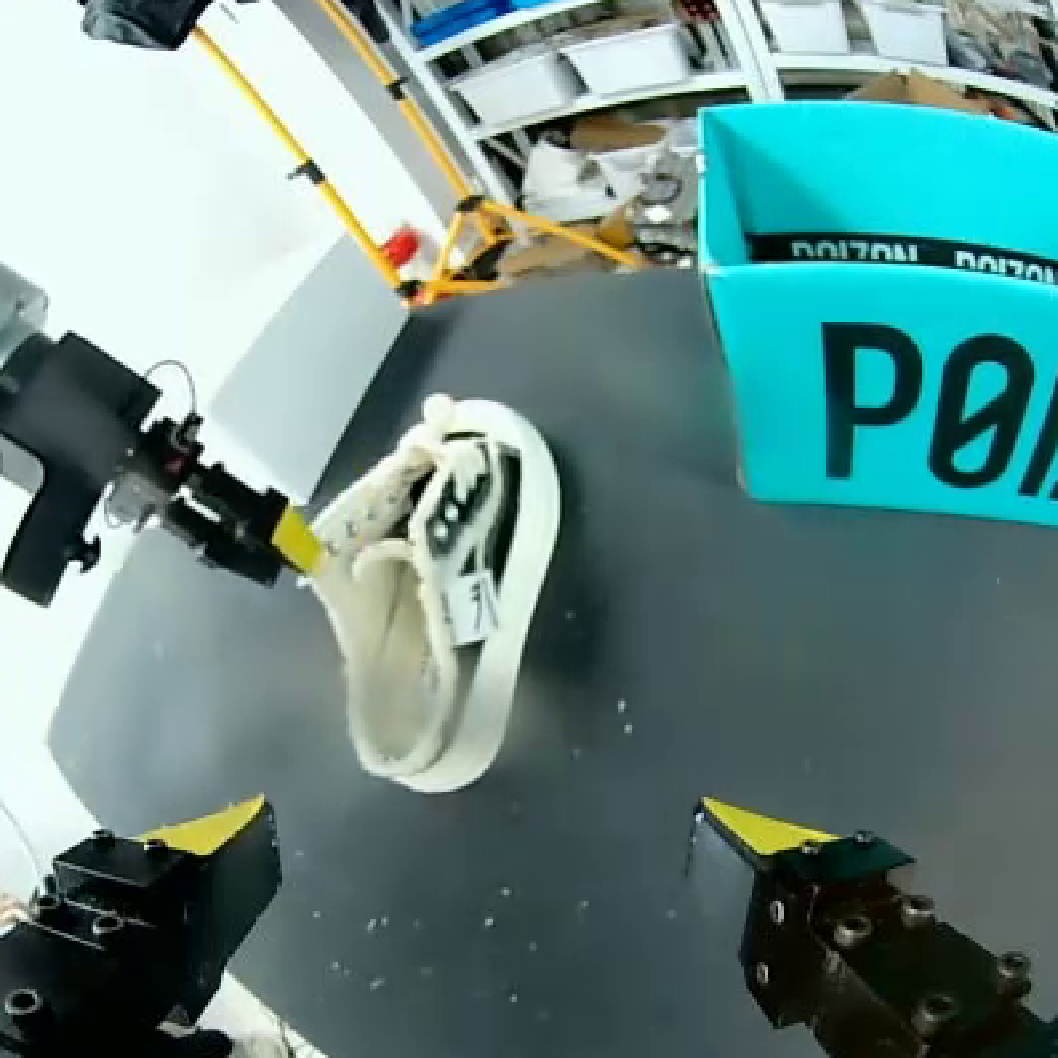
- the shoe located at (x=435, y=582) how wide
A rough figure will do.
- 0.12m.
